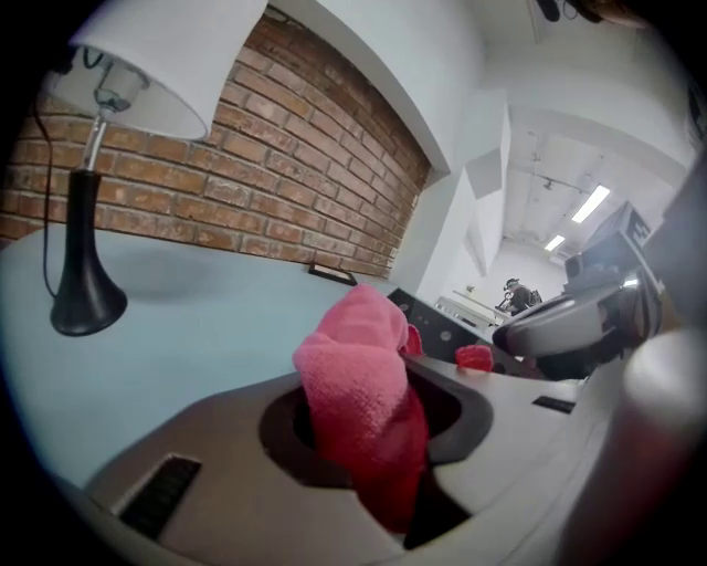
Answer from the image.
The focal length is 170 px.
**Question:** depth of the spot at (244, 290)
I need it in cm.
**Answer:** 24 cm

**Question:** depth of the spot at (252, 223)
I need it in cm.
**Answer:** 38 cm

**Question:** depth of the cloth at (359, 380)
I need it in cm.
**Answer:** 8 cm

